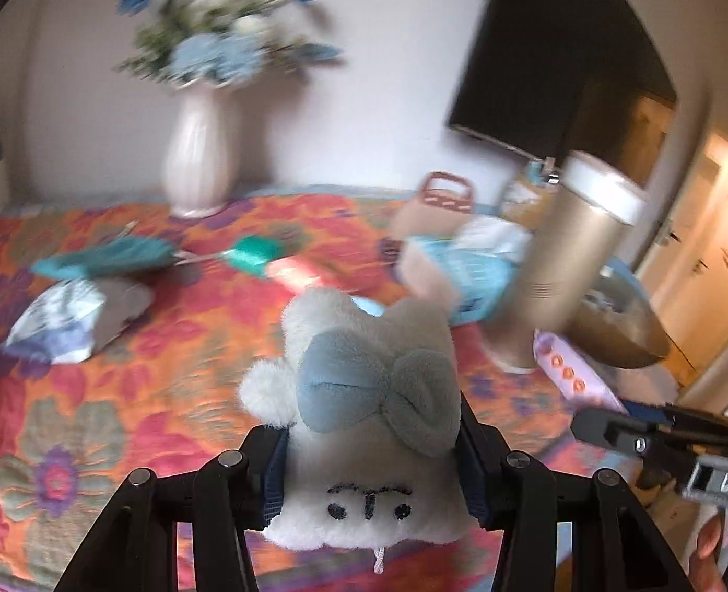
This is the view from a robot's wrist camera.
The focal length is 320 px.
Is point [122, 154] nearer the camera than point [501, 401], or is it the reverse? Point [501, 401].
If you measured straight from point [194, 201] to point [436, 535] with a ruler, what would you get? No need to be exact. 395 millimeters.
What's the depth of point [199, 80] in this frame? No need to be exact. 247 millimeters.
